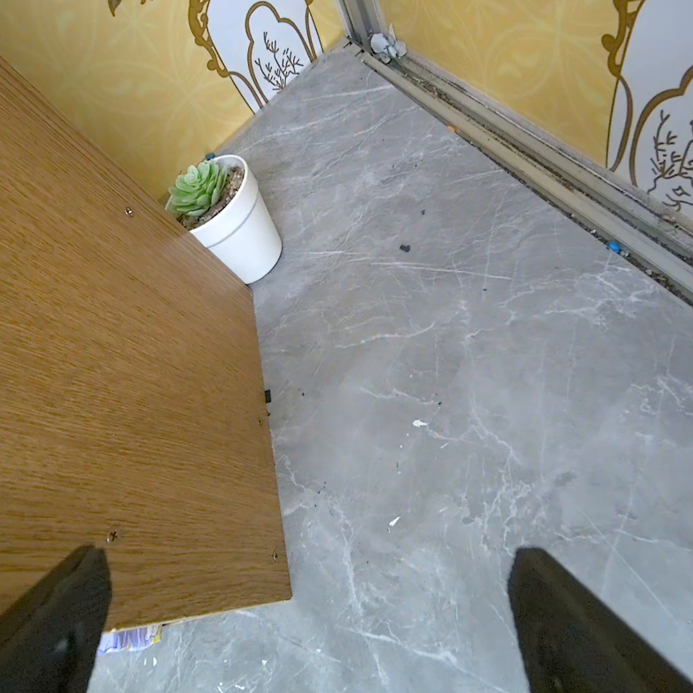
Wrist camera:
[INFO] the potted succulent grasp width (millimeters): 70
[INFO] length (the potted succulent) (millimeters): 116
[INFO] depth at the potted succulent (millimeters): 396
